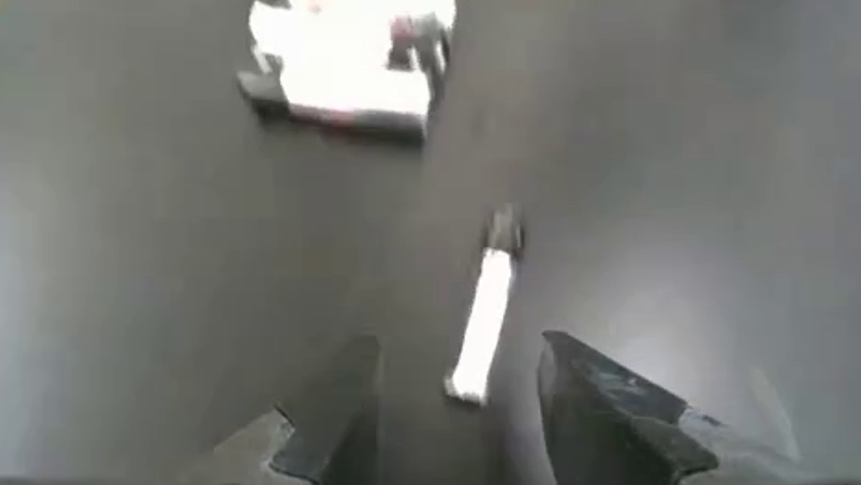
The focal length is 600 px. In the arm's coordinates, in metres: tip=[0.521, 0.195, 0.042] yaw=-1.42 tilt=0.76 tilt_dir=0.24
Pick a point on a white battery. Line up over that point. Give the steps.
White battery: at (482, 329)
Spot straight below the gripper: (452, 390)
Gap right in the image ≈ 0.007 m
Gap up in the image ≈ 0.014 m
Image right, in the arm's axes = (cos(yaw), sin(yaw)) = (cos(-1.42), sin(-1.42)) = (0.150, -0.989)
Image up, in the arm's axes = (-sin(yaw), cos(yaw)) = (0.989, 0.150)
Move = gap right × image right + gap up × image up = 0.007 × (0.150, -0.989) + 0.014 × (0.989, 0.150) = (0.015, -0.005) m
Target = tip + move = (0.521, 0.195) + (0.015, -0.005) = (0.536, 0.190) m
Length of the move = √(0.015² + (-0.005)²) = 0.016 m
Lined up before the move (within 0.02 m)? 0.016 < 0.02, so yes
